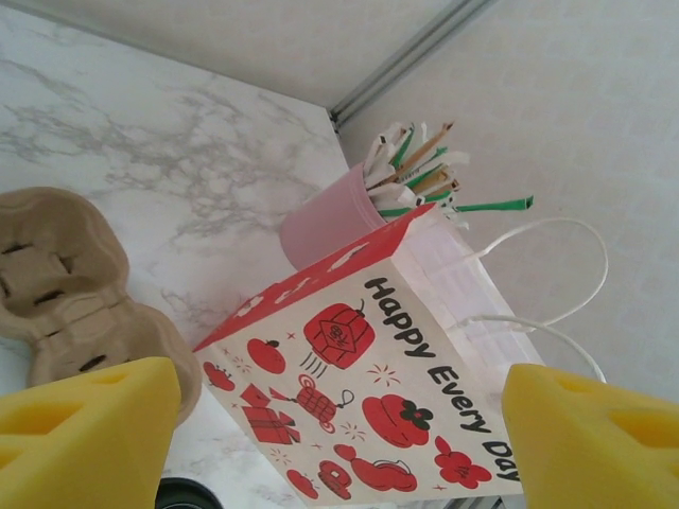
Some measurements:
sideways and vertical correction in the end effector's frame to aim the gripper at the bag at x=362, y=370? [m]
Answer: It's 0.014 metres right and 0.154 metres down in the gripper's frame.
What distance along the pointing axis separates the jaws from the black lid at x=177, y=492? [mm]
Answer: The black lid at x=177, y=492: 78 millimetres.
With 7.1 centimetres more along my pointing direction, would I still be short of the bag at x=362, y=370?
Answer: Yes.
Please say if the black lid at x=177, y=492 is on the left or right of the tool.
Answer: Going by the photo, left.
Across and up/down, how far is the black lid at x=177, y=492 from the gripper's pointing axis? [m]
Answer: Go 0.101 metres left and 0.181 metres down.
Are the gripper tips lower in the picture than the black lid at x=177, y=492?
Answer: No.
